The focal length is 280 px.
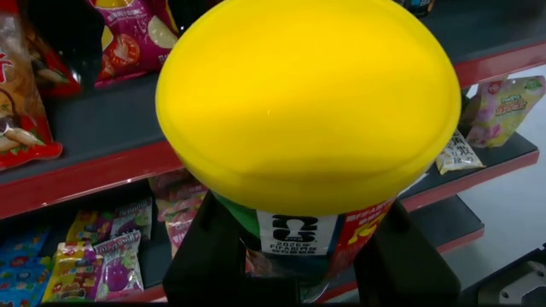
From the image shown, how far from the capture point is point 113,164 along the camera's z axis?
12.51 inches

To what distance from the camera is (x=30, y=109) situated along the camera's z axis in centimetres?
33.4

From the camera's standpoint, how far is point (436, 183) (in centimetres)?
74.7

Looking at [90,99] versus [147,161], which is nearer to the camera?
[147,161]

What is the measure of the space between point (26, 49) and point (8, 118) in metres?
0.123

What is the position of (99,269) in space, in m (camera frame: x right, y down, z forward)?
(-0.405, 0.266, 0.637)

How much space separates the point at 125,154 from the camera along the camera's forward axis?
0.318m

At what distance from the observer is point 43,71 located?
400mm

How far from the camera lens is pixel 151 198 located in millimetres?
769

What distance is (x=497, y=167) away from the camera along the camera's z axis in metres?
0.799

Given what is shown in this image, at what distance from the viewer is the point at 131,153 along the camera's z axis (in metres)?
0.319

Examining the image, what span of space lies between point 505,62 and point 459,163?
43.0 centimetres

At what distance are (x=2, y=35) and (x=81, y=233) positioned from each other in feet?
1.721

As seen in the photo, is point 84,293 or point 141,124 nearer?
point 141,124

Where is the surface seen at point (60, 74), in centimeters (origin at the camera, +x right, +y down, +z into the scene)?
(-32.3, -12.4, 41.7)

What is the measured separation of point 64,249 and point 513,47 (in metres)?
0.979

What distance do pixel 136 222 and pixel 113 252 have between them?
0.097 meters

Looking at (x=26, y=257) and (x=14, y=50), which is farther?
(x=26, y=257)

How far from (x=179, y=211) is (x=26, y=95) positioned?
419 mm

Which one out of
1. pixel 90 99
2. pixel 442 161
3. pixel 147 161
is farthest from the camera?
pixel 442 161

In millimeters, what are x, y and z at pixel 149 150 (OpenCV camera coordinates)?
(-144, -6, 322)

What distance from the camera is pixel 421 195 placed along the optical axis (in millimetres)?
736

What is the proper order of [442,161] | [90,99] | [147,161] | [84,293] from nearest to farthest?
[147,161] → [90,99] → [84,293] → [442,161]
